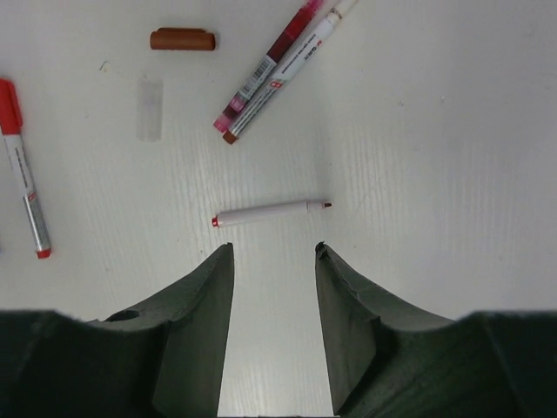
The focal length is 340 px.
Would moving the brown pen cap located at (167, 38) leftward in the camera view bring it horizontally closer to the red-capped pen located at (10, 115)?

yes

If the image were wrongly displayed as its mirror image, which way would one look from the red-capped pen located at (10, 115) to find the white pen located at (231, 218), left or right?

left

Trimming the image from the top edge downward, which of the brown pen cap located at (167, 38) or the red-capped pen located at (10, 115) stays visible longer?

the red-capped pen

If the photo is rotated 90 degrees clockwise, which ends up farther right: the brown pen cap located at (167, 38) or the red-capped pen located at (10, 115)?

the brown pen cap

